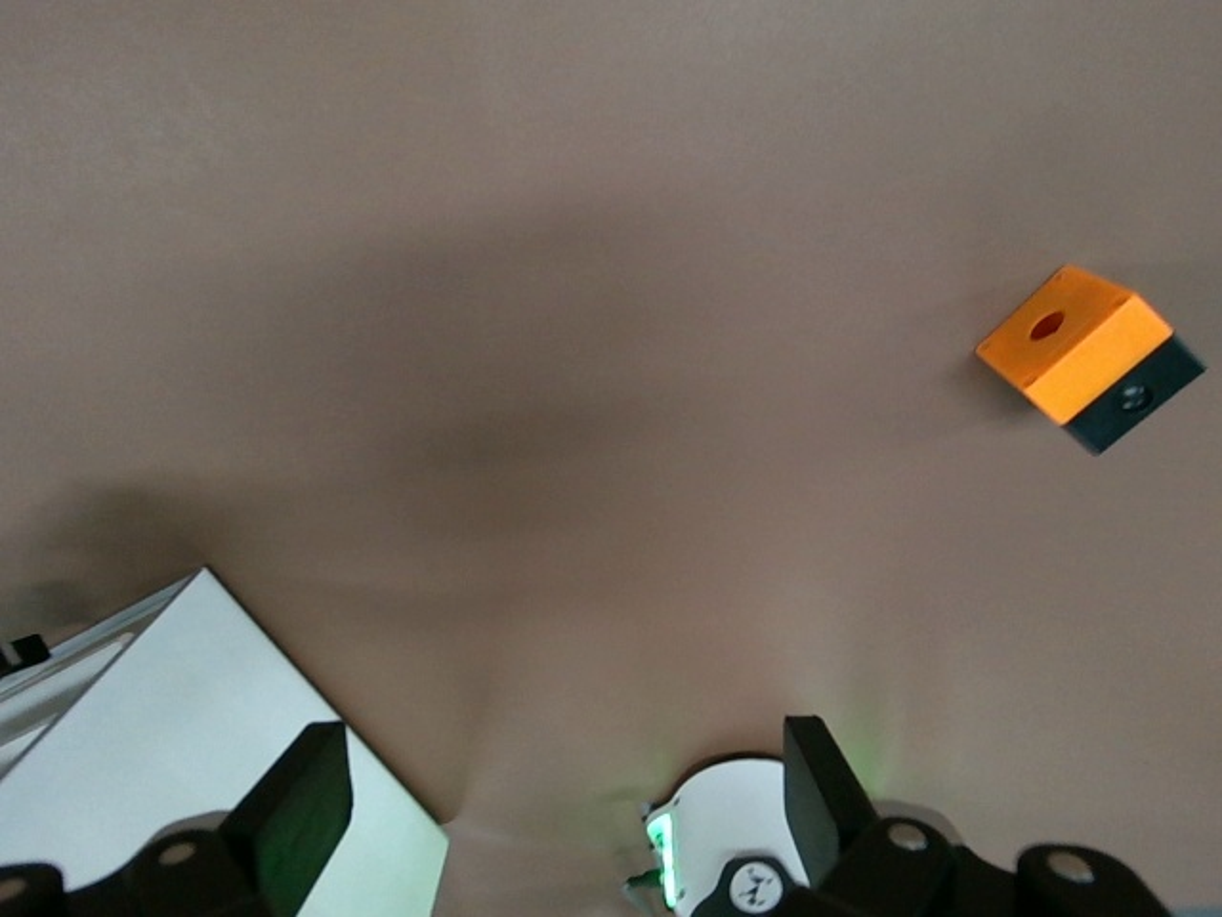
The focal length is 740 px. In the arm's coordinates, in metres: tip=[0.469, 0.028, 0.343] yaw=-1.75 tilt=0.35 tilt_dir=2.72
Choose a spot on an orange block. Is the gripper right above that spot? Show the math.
Orange block: pixel (1083, 329)
Spot straight below the gripper: (637, 317)
Error right in the image ≈ 0.246 m
Error up in the image ≈ 0.012 m
Image right, in the arm's axes = (cos(yaw), sin(yaw)) = (cos(-1.75), sin(-1.75)) = (-0.178, -0.984)
Image up, in the arm's axes = (-sin(yaw), cos(yaw)) = (0.984, -0.178)
Move = error right × image right + error up × image up = 0.246 × (-0.178, -0.984) + 0.012 × (0.984, -0.178) = (-0.032, -0.244) m
Goal = tip + move = (0.469, 0.028) + (-0.032, -0.244) = (0.437, -0.216) m
Distance to move = √((-0.032)² + (-0.244)²) = 0.246 m
Lined up (within 0.02 m)? 0.246 ≥ 0.02, so no
